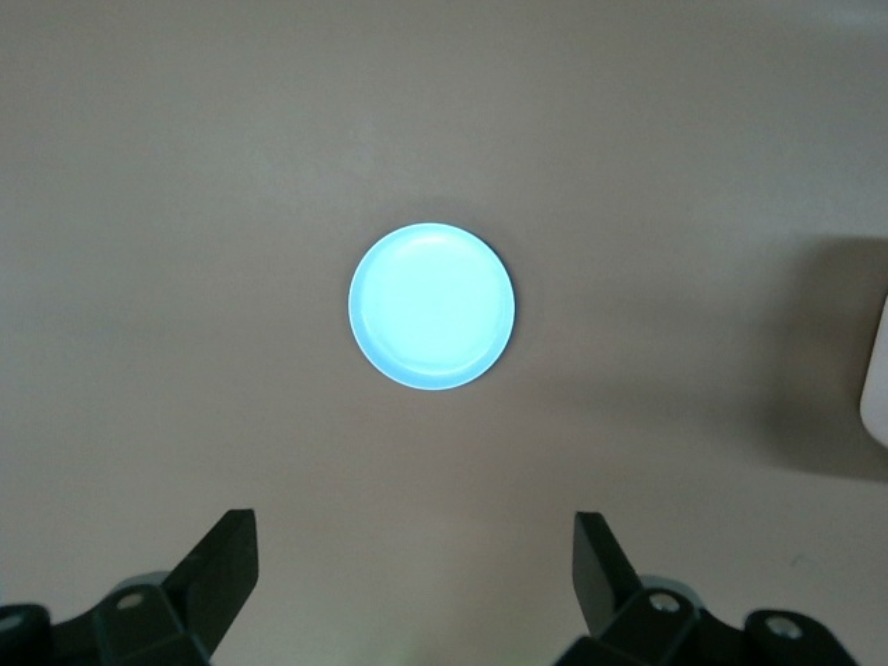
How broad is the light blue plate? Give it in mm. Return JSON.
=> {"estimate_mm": 185}
